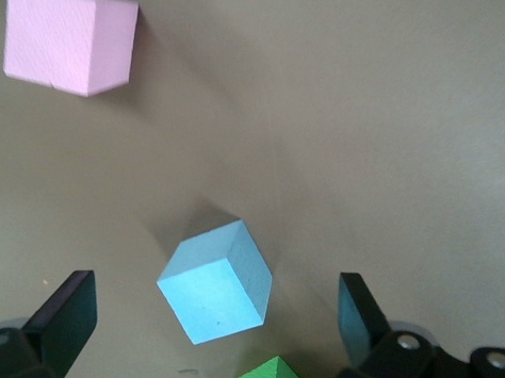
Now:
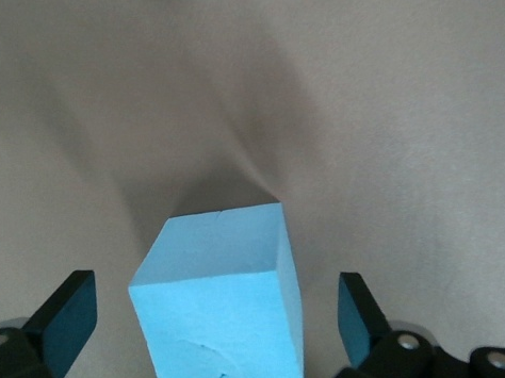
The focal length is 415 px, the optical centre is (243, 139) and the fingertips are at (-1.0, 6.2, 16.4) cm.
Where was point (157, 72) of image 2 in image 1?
[152, 161]
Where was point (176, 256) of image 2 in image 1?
[181, 261]
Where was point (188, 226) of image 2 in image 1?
[190, 244]
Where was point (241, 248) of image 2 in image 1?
[214, 250]
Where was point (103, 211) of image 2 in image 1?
[142, 245]
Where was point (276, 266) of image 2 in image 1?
[228, 256]
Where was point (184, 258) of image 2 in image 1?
[185, 261]
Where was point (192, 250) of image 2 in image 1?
[189, 256]
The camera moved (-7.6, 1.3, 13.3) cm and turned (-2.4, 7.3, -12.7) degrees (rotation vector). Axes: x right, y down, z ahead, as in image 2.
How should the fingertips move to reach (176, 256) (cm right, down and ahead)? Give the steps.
Same point in image 1: (181, 261)
Lens distortion: small
Corrected for the turn = (181, 261) rotated by (2.4, -7.3, 12.7) degrees = (103, 223)
Disparity in x = 103 - 176 = -73 px
Pixels from centre = 103 - 243 = -140 px
Depth = (focal length · move right - pixels from centre · move ahead) / disparity = (415 · (-7.6) - (-140) · 13.3) / (-73) = (-3154 - (-1862)) / (-73) = -1292 / (-73) = 17.7 cm
Right of the camera = (x - centre x) · depth / focal length = (176 - 243) · 17.7 / 415 = -2.9 cm
Down from the camera = (y - centre y) · depth / focal length = (256 - 139) · 17.7 / 415 = 5.0 cm
From the fingertips = (right, down, depth) - fingertips = (-2.9, 5.0, 17.7) - (-1.0, 6.2, 16.4) = (-1.9, -1.2, 1.3) cm
Would the fingertips close on that exact spot? maybe
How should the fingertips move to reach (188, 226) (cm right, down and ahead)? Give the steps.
Same point in image 1: (190, 244)
Lens distortion: small
Corrected for the turn = (190, 244) rotated by (2.4, -7.3, 12.7) degrees = (116, 208)
Disparity in x = 116 - 188 = -72 px
Pixels from centre = 116 - 243 = -127 px
Depth = (focal length · move right - pixels from centre · move ahead) / disparity = (415 · (-7.6) - (-127) · 13.3) / (-72) = (-3154 - (-1689.1)) / (-72) = -1464.9 / (-72) = 20.3 cm
Right of the camera = (x - centre x) · depth / focal length = (188 - 243) · 20.3 / 415 = -2.7 cm
Down from the camera = (y - centre y) · depth / focal length = (226 - 139) · 20.3 / 415 = 4.3 cm
From the fingertips = (right, down, depth) - fingertips = (-2.7, 4.3, 20.3) - (-1.0, 6.2, 16.4) = (-1.7, -1.9, 3.9) cm
Would the fingertips close on that exact spot? no
